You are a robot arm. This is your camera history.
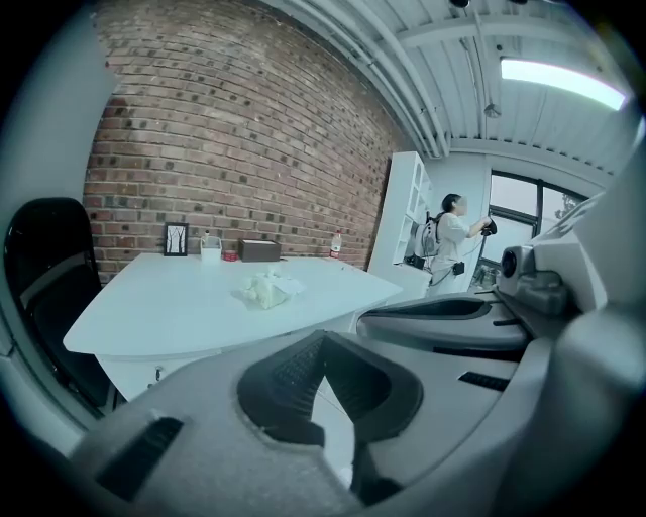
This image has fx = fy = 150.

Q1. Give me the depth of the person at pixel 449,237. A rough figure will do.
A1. 118 centimeters

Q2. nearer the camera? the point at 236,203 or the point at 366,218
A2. the point at 236,203

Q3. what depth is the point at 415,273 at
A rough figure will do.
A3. 124 centimeters

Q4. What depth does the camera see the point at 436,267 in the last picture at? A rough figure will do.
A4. 127 centimeters

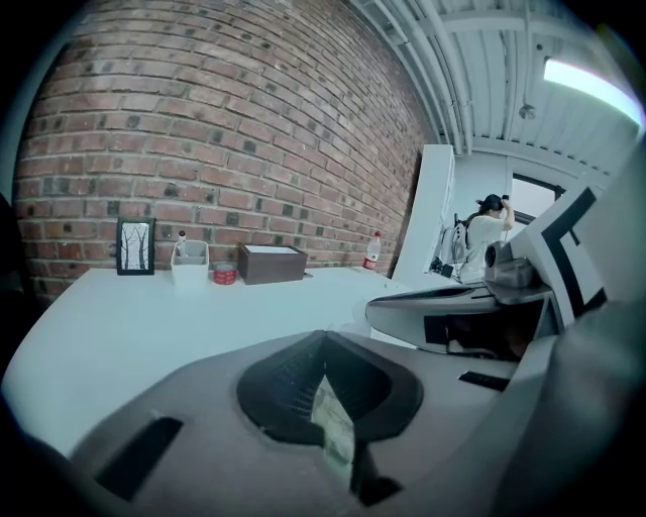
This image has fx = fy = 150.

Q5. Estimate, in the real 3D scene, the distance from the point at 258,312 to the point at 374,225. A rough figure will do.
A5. 88 centimeters

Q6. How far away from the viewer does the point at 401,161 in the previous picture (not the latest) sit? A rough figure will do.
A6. 127 centimeters

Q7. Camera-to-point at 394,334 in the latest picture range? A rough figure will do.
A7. 10 centimeters

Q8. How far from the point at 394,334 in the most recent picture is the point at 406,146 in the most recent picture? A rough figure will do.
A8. 139 centimeters

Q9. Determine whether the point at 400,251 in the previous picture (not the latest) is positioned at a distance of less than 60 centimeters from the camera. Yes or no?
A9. no

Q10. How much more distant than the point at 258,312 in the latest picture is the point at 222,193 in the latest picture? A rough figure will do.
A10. 8 centimeters

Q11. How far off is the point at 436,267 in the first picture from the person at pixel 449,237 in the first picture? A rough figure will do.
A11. 31 centimeters

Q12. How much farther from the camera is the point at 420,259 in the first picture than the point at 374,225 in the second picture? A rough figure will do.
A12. 52 centimeters

